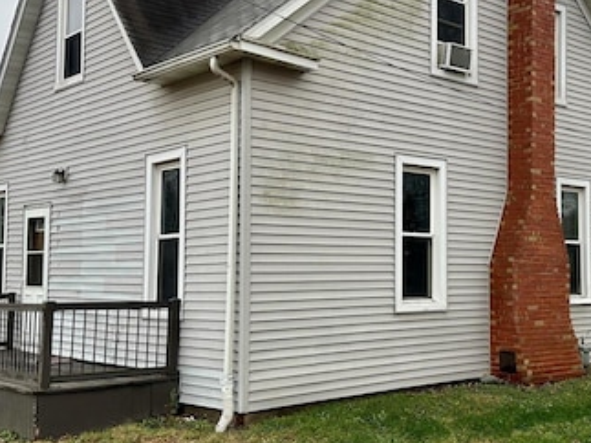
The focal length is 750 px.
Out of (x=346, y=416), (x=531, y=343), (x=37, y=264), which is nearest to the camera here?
(x=346, y=416)

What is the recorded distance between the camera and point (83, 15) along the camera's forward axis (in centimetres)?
1108

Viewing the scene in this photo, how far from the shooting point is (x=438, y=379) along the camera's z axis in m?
9.41

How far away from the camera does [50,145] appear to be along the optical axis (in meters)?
11.7

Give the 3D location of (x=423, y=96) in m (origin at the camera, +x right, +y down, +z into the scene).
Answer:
(1.68, -1.64, 9.63)

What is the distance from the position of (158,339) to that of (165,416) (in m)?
0.91

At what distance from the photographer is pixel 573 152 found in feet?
37.3

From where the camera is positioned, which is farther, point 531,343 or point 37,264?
point 37,264

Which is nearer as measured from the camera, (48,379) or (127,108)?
(48,379)

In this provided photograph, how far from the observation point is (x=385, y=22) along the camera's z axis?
926cm

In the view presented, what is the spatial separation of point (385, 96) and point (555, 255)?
337 centimetres

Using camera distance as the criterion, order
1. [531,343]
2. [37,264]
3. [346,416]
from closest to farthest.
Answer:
[346,416], [531,343], [37,264]

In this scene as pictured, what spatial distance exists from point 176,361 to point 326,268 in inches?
77.4

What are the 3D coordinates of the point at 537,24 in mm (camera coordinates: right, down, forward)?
(3420, -2797, 10250)

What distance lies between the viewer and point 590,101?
38.5 ft

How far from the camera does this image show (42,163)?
11.8m

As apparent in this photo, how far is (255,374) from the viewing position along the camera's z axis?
7.89 meters

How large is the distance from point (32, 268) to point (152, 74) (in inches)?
183

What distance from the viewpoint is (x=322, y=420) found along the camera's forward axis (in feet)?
25.2

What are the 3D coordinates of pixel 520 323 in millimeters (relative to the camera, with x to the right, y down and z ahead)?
(2990, 1353, 9651)

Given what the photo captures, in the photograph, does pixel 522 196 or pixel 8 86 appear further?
pixel 8 86

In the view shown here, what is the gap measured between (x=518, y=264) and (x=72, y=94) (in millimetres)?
6720

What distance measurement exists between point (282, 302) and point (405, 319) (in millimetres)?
1877
